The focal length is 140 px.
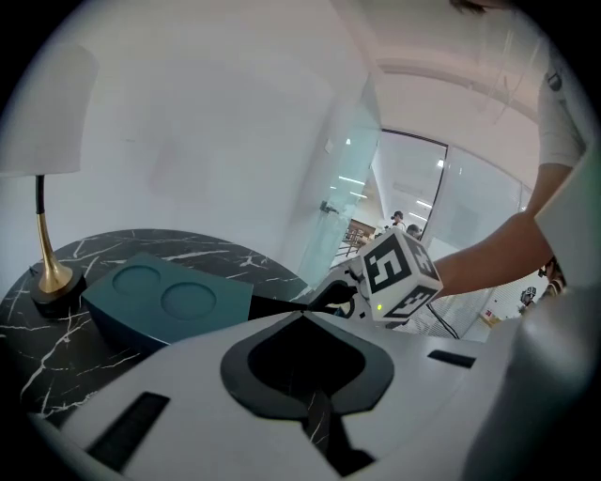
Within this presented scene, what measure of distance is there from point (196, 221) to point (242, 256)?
0.285 meters

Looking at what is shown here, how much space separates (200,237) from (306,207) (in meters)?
0.743

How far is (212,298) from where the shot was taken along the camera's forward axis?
0.622ft

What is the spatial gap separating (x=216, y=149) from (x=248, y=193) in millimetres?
257

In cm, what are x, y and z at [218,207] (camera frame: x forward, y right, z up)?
(58.7, -38.0, 15.3)

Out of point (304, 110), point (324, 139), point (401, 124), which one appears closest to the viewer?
point (304, 110)

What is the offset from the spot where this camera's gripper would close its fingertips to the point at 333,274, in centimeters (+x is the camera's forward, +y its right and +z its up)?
(13.0, 4.9, -0.7)

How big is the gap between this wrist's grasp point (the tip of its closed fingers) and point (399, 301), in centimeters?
8.1

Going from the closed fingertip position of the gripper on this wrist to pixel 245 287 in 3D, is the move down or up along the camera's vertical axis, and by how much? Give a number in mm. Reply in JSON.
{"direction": "down", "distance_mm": 33}

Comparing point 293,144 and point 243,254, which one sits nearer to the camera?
point 243,254

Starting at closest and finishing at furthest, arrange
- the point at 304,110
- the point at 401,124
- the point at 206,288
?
1. the point at 206,288
2. the point at 304,110
3. the point at 401,124

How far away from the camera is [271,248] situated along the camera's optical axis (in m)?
0.956

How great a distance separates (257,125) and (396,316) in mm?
806

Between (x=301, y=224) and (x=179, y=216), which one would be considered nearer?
(x=179, y=216)

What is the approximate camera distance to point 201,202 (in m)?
0.521

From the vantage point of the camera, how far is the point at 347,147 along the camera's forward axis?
1.102m

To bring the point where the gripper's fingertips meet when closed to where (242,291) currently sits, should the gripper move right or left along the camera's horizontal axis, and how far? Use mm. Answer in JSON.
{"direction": "left", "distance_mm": 111}

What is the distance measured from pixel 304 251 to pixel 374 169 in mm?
2361

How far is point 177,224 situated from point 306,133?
84.9 cm

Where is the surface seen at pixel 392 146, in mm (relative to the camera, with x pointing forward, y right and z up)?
(1623, 1319, 1372)

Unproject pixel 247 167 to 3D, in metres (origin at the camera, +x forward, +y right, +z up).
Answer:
(0.610, -0.257, 0.348)

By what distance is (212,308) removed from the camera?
0.565 feet

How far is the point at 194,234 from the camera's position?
0.499 meters

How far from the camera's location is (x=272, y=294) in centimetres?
35.9

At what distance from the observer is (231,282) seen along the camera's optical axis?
0.242 m

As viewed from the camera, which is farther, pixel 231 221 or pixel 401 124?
pixel 401 124

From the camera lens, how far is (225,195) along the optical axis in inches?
23.37
